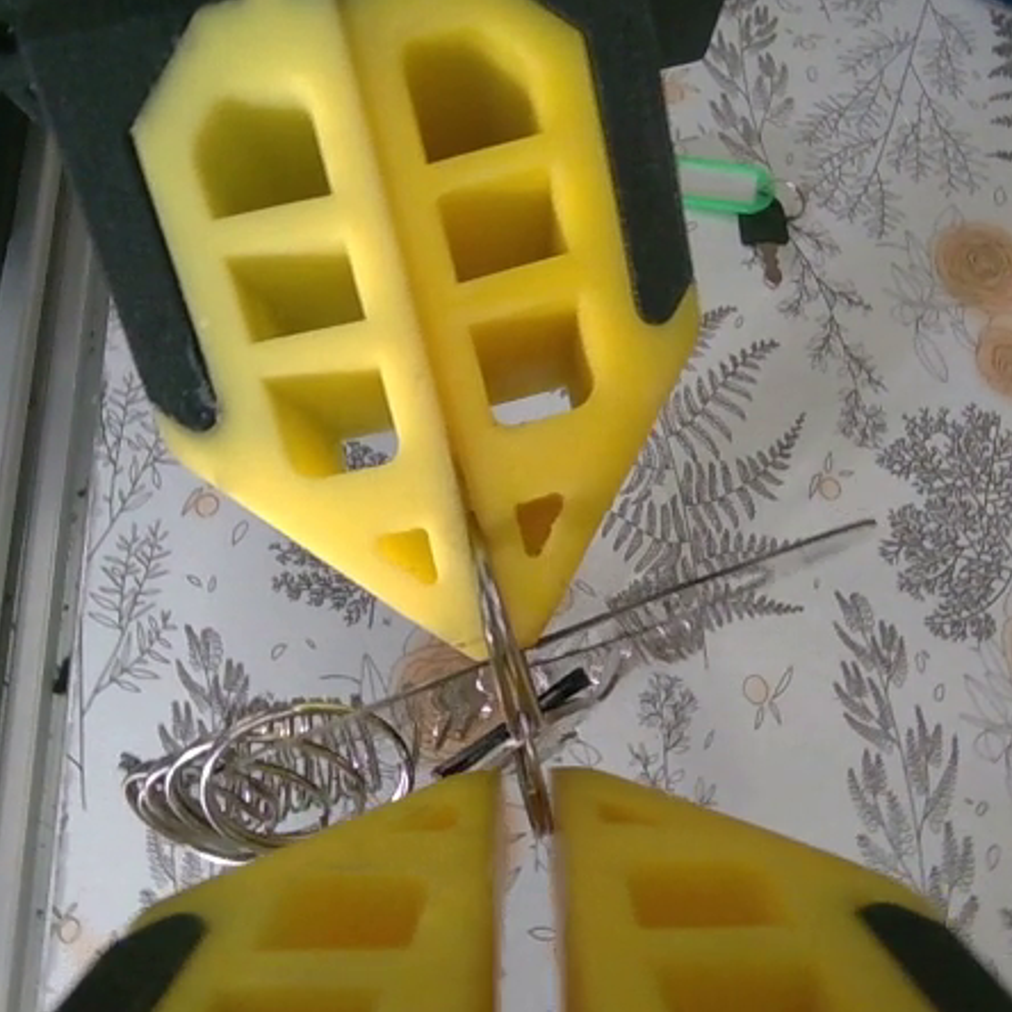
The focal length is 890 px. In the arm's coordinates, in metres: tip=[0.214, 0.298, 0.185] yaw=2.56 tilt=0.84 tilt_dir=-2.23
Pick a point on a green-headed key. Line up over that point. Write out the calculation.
Green-headed key: at (721, 183)
Going straight down, the gripper lands at: (470, 833)
Offset right in the image ~ 0.094 m
Offset up in the image ~ 0.225 m
Image right, in the arm's axes = (cos(yaw), sin(yaw)) = (cos(2.56), sin(2.56)) = (-0.836, 0.549)
Image up, in the arm's axes = (-sin(yaw), cos(yaw)) = (-0.549, -0.836)
Move = offset right * image right + offset up * image up = 0.094 * (-0.836, 0.549) + 0.225 * (-0.549, -0.836) = (-0.202, -0.136) m
Goal = tip + move = (0.214, 0.298) + (-0.202, -0.136) = (0.012, 0.162) m
Length of the move = sqrt((-0.202)**2 + (-0.136)**2) = 0.244 m
Lined up before the move (within 0.02 m)? 0.244 >= 0.02, so no
